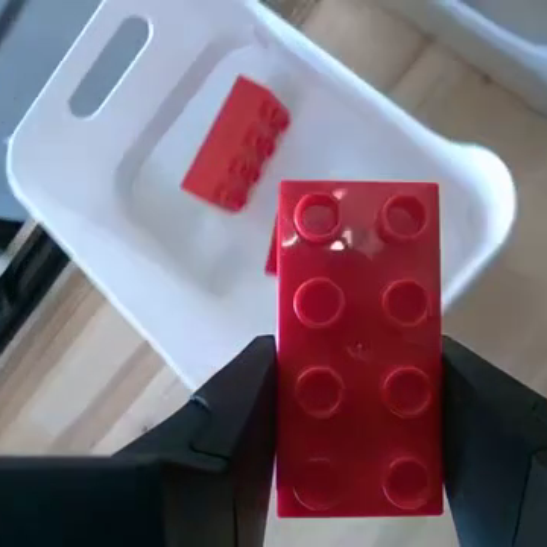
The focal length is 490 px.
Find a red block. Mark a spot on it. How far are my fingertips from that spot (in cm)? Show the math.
Where the fingertips would meet: pixel (355, 364), depth ≈ 11.0 cm
Red block: pixel (357, 465), depth ≈ 8.7 cm
Ahead = object depth - fingertip depth = 8.7 - 11.0 = -2.3 cm
Right of the fingertips ≈ -0.2 cm
Down from the fingertips ≈ 1.4 cm
Straight-line distance = √(ahead² + right² + down²) = √((-2.3)² + (-0.2)² + 1.4²) = 2.7 cm
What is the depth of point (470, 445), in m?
0.078
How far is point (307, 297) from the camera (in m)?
0.089
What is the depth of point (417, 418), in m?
0.088
